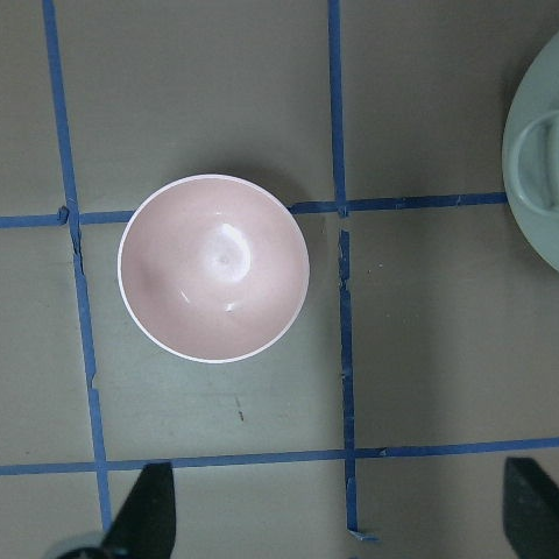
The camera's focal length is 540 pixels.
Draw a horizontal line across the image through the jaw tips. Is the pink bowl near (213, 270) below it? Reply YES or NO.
NO
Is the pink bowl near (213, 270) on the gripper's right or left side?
left
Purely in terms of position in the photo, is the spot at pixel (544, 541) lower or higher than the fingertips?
lower
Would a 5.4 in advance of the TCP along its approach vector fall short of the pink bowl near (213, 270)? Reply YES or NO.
YES
